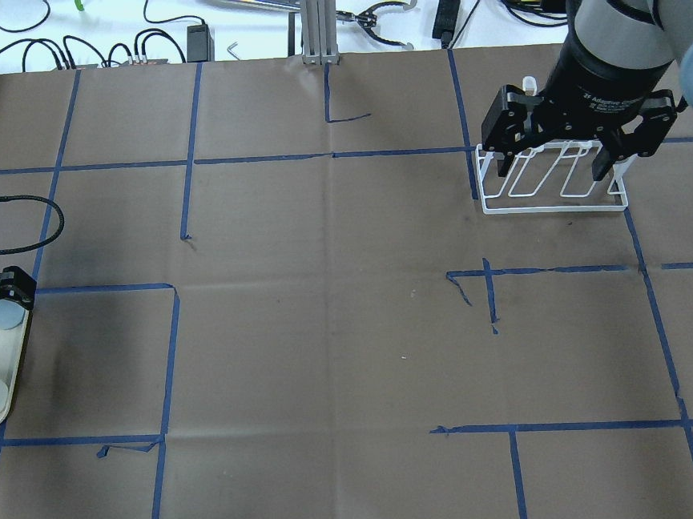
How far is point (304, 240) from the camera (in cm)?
91.4
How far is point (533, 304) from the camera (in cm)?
85.0
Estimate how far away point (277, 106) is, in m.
1.038
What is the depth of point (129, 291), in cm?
90.1
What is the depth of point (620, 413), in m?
0.775
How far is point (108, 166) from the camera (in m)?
0.998
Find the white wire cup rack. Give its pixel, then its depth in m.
(553, 178), 0.935 m
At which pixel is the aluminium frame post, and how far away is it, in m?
(319, 45), 1.029 m
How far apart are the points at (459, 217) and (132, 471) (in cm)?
62.9
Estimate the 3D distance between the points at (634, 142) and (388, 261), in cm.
43.4
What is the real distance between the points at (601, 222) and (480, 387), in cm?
34.9
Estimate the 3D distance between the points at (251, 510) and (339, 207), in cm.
49.1
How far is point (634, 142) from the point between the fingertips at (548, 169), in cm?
7.9
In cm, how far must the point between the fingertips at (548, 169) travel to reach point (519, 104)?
11.2
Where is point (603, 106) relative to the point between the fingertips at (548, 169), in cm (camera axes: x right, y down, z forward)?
-1.6, -1.8, -14.0
